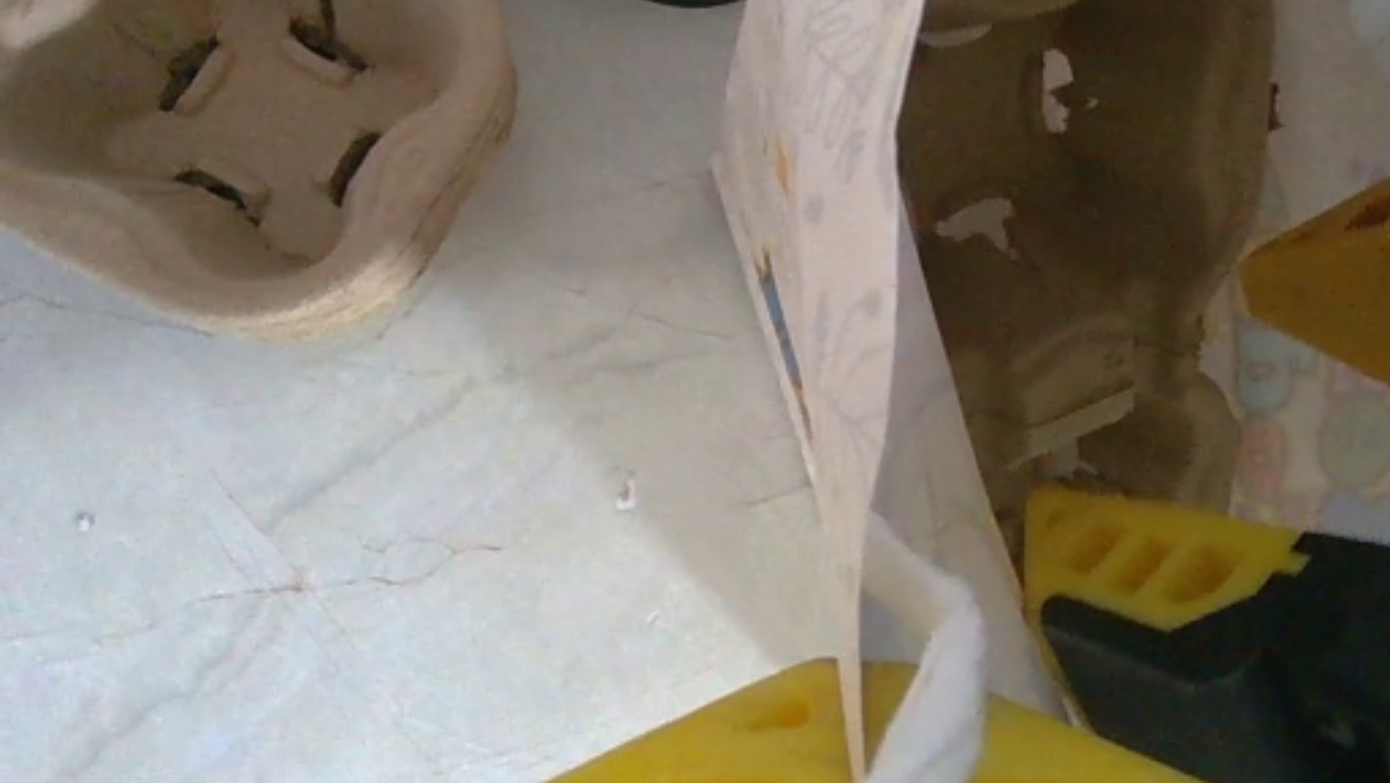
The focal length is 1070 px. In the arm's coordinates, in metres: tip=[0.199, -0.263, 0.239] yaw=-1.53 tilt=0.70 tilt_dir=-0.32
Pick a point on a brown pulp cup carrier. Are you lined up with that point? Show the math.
Brown pulp cup carrier: at (256, 60)
Spot straight below the gripper: (632, 589)
Error right in the image ≈ -0.102 m
Error up in the image ≈ 0.136 m
Image right, in the arm's axes = (cos(yaw), sin(yaw)) = (cos(-1.53), sin(-1.53)) = (0.041, -0.999)
Image up, in the arm's axes = (-sin(yaw), cos(yaw)) = (0.999, 0.041)
Move = error right × image right + error up × image up = -0.102 × (0.041, -0.999) + 0.136 × (0.999, 0.041) = (0.132, 0.107) m
New position = tip + move = (0.199, -0.263) + (0.132, 0.107) = (0.331, -0.156) m
Distance to move = √(0.132² + 0.107²) = 0.170 m
Lined up (within 0.02 m)? 0.170 ≥ 0.02, so no
